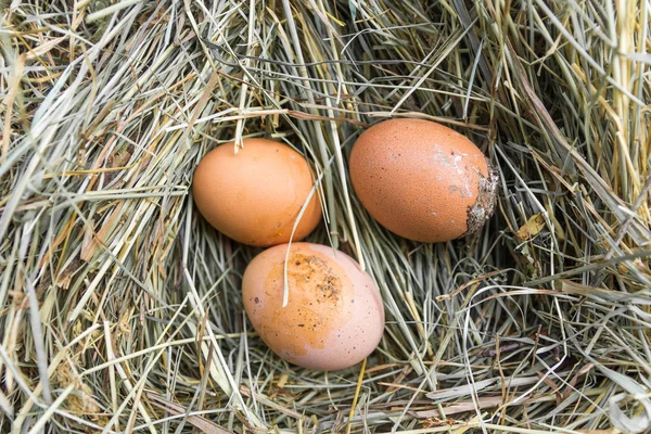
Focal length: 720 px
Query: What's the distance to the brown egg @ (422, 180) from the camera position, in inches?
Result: Depth: 10.4 inches.
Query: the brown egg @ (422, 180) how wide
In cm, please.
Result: Close to 4.4 centimetres.
